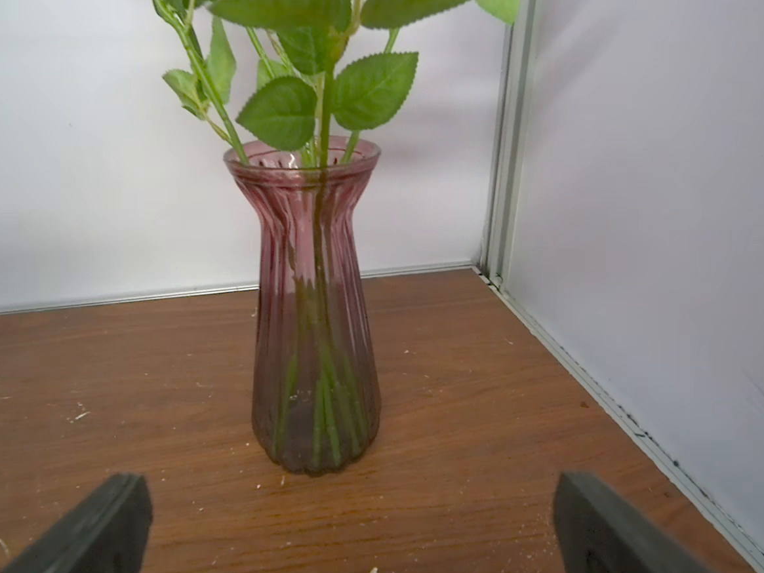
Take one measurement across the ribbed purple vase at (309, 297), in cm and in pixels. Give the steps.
Actual size ≈ 20.7 cm
Edge pixels: (302, 166), (320, 471)
Apparent size = √((320 − 302)² + (471 − 166)²) = 306 px
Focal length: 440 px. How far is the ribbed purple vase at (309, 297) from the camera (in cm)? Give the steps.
Distance = focal length × actual size / apparent size = 440 × 20.7 / 306 = 29.8 cm
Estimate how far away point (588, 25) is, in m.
0.431
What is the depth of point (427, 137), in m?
0.568
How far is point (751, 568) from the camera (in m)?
0.270
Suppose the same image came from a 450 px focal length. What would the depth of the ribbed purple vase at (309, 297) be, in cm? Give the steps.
Distance = focal length × actual size / apparent size = 450 × 20.7 / 306 = 30.4 cm
